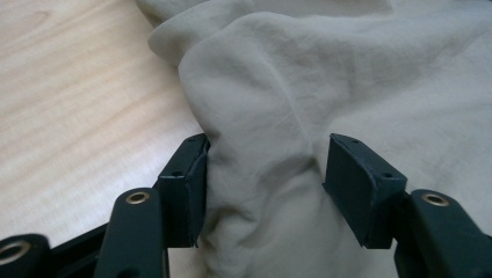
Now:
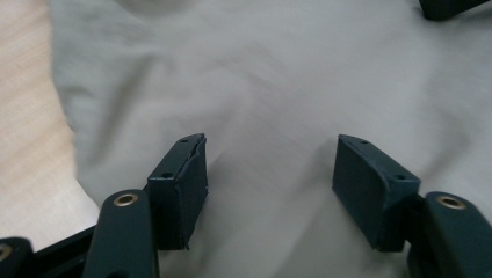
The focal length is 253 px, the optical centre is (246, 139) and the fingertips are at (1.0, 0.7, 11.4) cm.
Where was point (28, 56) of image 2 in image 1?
[97, 42]
